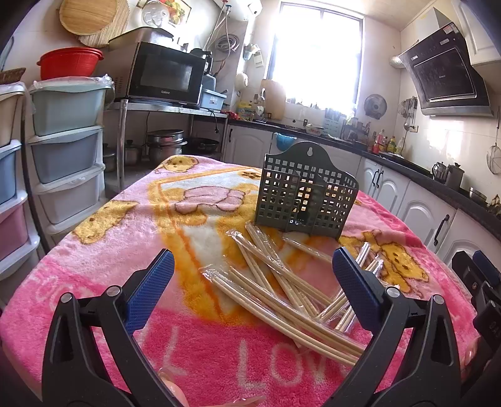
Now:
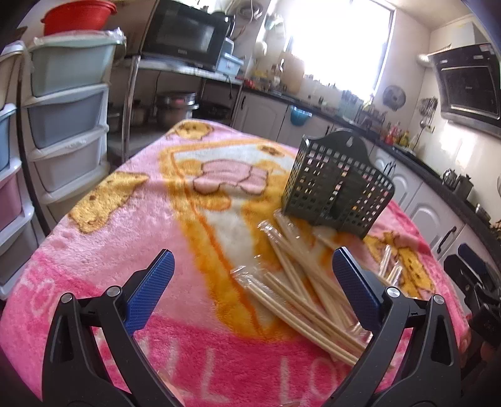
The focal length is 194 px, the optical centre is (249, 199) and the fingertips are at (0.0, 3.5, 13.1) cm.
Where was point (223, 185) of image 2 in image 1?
[201, 205]
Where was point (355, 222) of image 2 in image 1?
[326, 223]
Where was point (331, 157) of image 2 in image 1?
[294, 169]
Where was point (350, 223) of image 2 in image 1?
[320, 226]
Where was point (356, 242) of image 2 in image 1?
[330, 243]
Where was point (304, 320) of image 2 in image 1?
[267, 308]
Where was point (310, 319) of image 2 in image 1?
[273, 308]
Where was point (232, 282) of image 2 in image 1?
[200, 277]
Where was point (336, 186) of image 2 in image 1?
[305, 195]
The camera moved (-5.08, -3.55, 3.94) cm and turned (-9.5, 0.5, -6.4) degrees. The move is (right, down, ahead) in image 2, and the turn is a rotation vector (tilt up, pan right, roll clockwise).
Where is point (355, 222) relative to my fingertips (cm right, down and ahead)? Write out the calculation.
Same point in image 1: (326, 223)
Lens distortion: too large to triangulate
Depth by eye: about 30.4 cm
Right of the camera: about 18.7 cm
Down from the camera: about 4.0 cm
From the fingertips = (right, down, depth) - fingertips = (18.7, 4.0, 30.4) - (0.0, 3.5, 13.1) = (18.7, 0.5, 17.3) cm
Between the fingers? no
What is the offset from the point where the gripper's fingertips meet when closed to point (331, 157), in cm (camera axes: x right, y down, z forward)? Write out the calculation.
Same point in image 1: (294, 169)
Lens distortion: too large to triangulate
Depth by eye: about 32.0 cm
Right of the camera: about 14.6 cm
Down from the camera: about -7.6 cm
From the fingertips = (right, down, depth) - fingertips = (14.6, -7.6, 32.0) - (0.0, 3.5, 13.1) = (14.6, -11.1, 18.9) cm
Between the fingers? no
